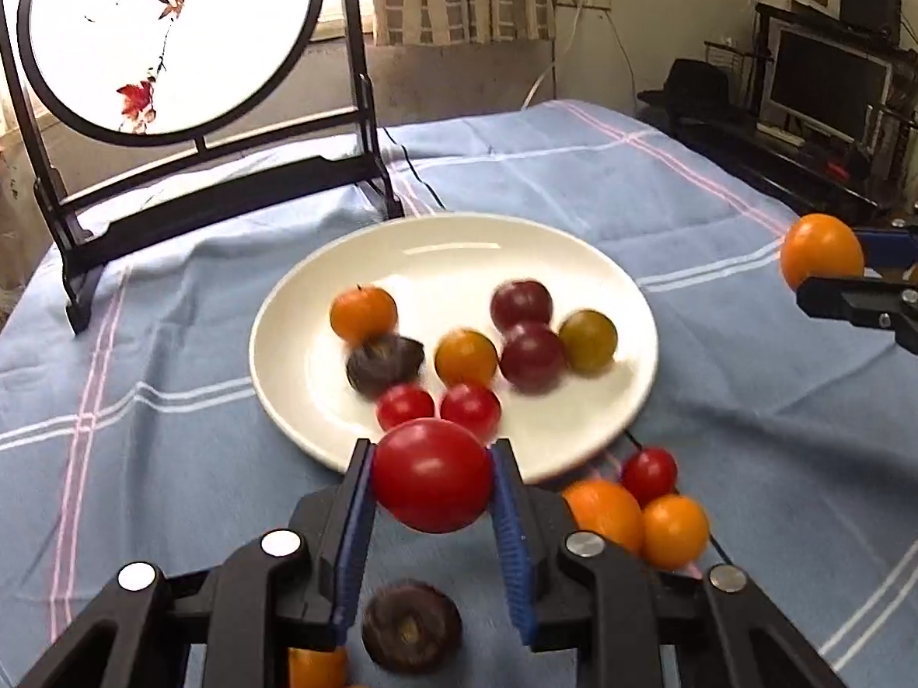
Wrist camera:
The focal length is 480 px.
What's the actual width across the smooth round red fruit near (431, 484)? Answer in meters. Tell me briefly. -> Probably around 0.028 m.
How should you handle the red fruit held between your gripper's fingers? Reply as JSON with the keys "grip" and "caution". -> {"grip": "gentle, even pressure from both sides", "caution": "avoid squeezing hard, as the fruit could bruise or burst"}
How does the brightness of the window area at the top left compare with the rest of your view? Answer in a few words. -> Much brighter, washed out
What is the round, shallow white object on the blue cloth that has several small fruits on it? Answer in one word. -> Plate
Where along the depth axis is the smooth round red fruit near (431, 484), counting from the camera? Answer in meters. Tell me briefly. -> About 0.102 m.
